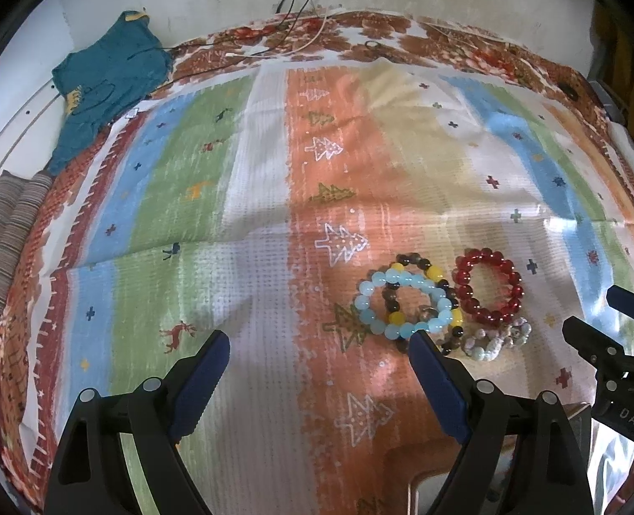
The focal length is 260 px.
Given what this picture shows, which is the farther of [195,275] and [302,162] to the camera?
[302,162]

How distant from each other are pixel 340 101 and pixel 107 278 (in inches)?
14.79

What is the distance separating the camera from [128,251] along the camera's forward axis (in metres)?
0.222

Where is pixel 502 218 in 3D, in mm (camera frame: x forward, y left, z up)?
(211, -190, 41)

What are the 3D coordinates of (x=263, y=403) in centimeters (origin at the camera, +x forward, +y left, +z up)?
(15.0, 3.7, -9.8)

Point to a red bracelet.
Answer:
(468, 261)

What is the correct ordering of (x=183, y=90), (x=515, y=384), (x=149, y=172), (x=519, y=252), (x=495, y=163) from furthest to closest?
(x=183, y=90) → (x=149, y=172) → (x=495, y=163) → (x=519, y=252) → (x=515, y=384)

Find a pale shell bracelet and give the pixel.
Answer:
(492, 345)

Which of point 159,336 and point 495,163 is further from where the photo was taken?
point 495,163

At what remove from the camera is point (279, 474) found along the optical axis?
12.3 cm

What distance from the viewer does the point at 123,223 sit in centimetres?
24.4

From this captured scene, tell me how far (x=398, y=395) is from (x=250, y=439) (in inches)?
4.22

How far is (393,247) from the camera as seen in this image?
21.0cm

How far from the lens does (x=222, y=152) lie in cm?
28.1

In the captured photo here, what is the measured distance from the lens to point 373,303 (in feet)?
0.619

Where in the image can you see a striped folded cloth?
[10,225]

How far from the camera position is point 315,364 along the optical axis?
0.543 ft

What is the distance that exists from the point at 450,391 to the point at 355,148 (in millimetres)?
263

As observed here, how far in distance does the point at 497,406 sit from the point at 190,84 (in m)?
0.666

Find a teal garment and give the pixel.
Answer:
(106, 75)

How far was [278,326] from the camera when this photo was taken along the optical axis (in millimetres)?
180

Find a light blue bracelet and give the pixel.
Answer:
(369, 289)
